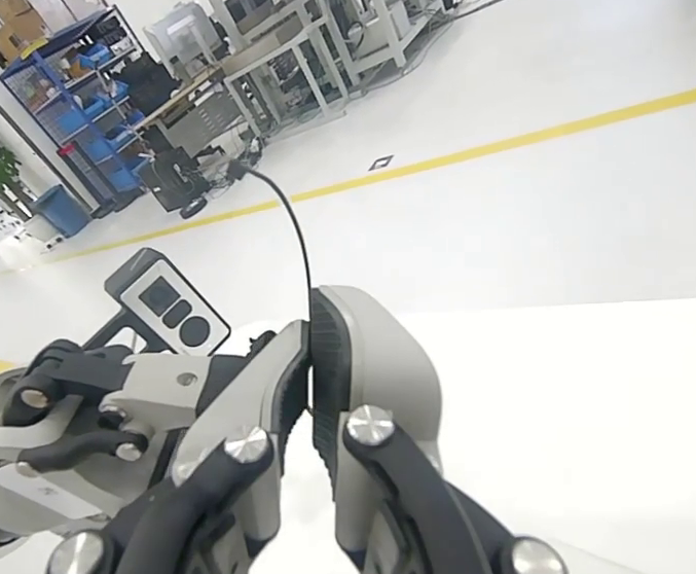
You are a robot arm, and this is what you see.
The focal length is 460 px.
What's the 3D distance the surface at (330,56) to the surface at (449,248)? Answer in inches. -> It comes to 103.4 in.
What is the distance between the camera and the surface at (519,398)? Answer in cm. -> Around 36.5 cm.
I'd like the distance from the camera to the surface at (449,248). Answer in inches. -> Estimated at 69.7 in.
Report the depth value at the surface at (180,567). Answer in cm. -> Somewhere near 6.3 cm.
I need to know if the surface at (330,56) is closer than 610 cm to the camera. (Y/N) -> Y.
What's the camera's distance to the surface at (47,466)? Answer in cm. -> Around 13.9 cm.
